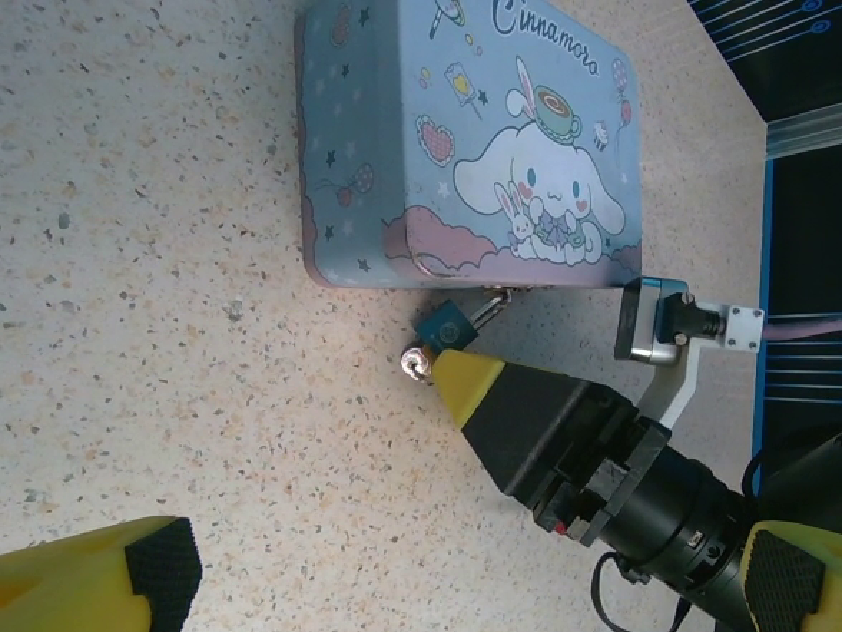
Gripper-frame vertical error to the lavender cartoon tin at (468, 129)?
Up by 4.9 cm
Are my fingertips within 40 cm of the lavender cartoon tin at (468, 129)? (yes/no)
Yes
